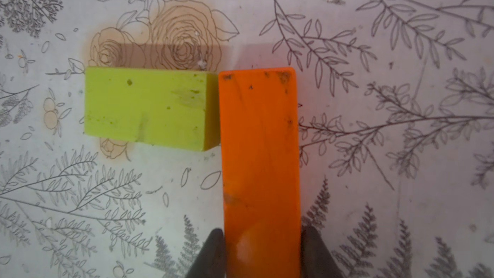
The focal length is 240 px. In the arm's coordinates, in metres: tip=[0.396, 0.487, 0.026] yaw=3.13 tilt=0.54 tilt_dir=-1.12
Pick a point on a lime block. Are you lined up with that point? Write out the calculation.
Lime block: pixel (147, 107)
Where the gripper would land: (263, 244)
Offset right in the picture ~ -0.048 m
Offset up in the picture ~ 0.050 m
Picture right, in the arm's axes = (cos(yaw), sin(yaw)) = (cos(3.13), sin(3.13)) = (-1.000, 0.012)
Picture up, in the arm's axes = (-sin(yaw), cos(yaw)) = (-0.012, -1.000)
Move = offset right * picture right + offset up * picture up = -0.048 * (-1.000, 0.012) + 0.050 * (-0.012, -1.000) = (0.047, -0.051) m
New position = tip + move = (0.396, 0.487) + (0.047, -0.051) = (0.443, 0.436) m
Length of the move = sqrt(0.047**2 + (-0.051)**2) = 0.069 m
Lined up (within 0.02 m)? 0.069 >= 0.02, so no
